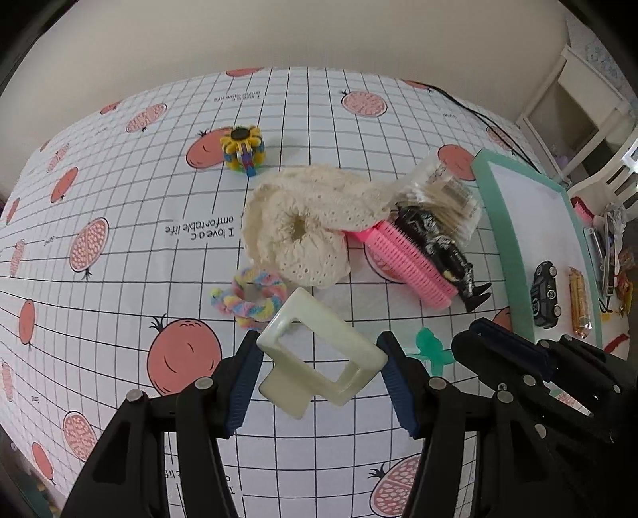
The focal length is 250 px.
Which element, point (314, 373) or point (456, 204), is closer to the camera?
point (314, 373)

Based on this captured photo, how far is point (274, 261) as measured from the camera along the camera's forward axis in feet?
0.539

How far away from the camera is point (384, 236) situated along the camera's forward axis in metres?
0.177

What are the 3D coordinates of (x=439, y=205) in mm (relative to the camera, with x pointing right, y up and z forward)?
(104, 59, 185)

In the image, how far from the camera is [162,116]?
0.799 ft

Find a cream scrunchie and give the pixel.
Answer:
[303,231]

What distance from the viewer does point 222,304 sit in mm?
158

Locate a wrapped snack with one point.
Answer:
(578, 303)

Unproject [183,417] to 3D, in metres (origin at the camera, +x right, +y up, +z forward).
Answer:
(-0.041, -0.044, 0.057)

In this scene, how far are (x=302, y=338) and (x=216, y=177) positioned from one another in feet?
0.558

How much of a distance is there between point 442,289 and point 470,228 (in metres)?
0.069

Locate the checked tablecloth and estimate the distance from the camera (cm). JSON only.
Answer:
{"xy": [120, 223], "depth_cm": 19.0}

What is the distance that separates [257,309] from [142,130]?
31.8 cm

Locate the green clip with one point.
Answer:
(429, 351)

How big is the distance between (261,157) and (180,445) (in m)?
0.218

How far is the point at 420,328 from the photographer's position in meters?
0.181

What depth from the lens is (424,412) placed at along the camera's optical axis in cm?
6.6

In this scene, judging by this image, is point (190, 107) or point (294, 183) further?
point (190, 107)

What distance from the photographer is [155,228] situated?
7.50 inches

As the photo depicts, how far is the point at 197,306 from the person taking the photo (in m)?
0.174
